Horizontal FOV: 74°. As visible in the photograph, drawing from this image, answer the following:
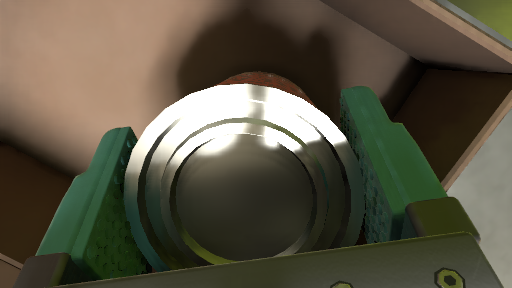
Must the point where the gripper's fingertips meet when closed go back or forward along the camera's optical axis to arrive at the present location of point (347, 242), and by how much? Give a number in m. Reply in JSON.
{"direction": "back", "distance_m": 0.025}

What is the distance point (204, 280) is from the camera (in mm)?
65

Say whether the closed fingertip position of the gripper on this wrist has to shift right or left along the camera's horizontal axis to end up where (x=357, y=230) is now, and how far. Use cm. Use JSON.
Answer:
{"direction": "right", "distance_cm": 3.6}

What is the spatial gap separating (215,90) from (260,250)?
0.054 meters

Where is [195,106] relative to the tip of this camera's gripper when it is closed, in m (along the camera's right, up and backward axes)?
(-0.013, 0.012, 0.033)

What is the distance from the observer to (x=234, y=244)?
0.371ft

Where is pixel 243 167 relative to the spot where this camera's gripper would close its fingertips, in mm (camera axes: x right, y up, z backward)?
(1, -6, 25)

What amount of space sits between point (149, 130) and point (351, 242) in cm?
7.0

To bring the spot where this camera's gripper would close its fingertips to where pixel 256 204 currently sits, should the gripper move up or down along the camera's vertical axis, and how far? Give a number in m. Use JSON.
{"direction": "down", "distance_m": 0.018}

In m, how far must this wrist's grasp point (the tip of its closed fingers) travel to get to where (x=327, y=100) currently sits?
0.083

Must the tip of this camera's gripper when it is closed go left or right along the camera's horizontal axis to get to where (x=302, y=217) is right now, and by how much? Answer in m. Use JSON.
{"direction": "right", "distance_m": 0.020}

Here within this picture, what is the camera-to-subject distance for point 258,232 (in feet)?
0.366

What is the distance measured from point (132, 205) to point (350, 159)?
6.8cm

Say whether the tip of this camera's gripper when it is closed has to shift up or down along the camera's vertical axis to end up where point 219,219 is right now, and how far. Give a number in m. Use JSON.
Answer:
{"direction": "down", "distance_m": 0.024}

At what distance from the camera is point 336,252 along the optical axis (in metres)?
0.065

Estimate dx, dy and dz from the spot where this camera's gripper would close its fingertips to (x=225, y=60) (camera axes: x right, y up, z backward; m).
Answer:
(-0.012, 0.048, -0.061)

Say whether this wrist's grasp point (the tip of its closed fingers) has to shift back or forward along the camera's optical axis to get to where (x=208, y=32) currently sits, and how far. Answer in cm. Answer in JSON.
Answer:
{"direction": "forward", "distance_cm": 5.8}

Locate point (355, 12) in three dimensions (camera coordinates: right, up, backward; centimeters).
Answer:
(4.8, 6.3, -16.4)

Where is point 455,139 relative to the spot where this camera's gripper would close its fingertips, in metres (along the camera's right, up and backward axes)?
(0.082, 0.003, -0.001)

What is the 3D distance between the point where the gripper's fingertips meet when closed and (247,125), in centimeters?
3.2
